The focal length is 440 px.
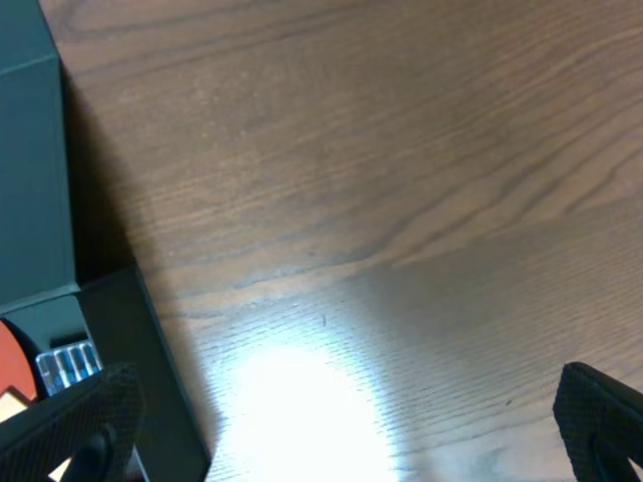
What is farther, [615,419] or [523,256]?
[523,256]

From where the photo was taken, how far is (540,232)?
1.112 feet

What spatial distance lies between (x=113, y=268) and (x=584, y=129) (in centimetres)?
38.7

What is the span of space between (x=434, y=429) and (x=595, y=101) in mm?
296

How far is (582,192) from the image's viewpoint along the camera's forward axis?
33.3cm

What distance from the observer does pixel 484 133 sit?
0.33 metres

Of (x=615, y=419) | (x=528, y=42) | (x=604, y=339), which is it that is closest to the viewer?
(x=615, y=419)

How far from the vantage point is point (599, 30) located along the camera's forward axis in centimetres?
31.6

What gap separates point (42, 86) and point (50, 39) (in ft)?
0.12

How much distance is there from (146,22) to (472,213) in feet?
0.94

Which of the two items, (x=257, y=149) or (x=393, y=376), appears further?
(x=393, y=376)

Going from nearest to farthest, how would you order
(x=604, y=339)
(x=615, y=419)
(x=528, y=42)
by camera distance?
(x=615, y=419) → (x=528, y=42) → (x=604, y=339)

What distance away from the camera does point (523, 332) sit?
1.153 feet

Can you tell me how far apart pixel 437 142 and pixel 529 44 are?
101 millimetres

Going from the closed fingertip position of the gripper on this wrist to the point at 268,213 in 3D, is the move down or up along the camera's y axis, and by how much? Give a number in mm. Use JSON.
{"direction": "up", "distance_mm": 56}

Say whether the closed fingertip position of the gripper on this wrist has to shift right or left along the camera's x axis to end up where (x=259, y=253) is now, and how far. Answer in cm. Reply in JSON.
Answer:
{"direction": "left", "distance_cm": 5.4}

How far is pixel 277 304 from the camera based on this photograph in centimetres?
35.3

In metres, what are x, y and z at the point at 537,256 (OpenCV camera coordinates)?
(0.175, 0.012, 0.342)

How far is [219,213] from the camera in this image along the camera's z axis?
1.130ft

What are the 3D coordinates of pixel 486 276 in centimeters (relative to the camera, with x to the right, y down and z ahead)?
(13.4, 2.9, 34.5)

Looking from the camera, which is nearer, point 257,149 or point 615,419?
point 615,419

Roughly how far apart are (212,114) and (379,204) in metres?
0.14

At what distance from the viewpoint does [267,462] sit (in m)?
0.37

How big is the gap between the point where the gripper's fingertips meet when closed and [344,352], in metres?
0.27

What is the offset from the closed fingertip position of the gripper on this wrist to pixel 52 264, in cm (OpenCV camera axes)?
(-17.0, -2.0, 18.1)

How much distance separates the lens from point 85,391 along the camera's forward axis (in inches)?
3.23

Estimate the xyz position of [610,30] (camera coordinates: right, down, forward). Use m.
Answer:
(0.220, -0.161, 0.315)
